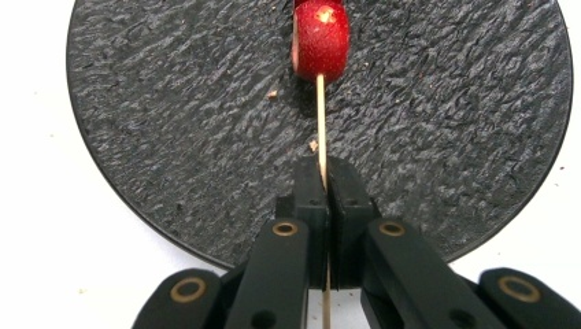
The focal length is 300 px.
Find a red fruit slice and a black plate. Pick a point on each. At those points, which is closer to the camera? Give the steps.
Red fruit slice: pixel (319, 51), depth: about 9.7 cm
Black plate: pixel (448, 106), depth: about 12.7 cm
Compare the depths: 9.7 < 12.7
Closer to the camera: red fruit slice
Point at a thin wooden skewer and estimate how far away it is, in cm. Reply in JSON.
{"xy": [321, 130], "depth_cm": 9.7}
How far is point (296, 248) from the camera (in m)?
0.064
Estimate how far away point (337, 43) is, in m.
0.096
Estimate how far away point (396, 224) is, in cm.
7.2
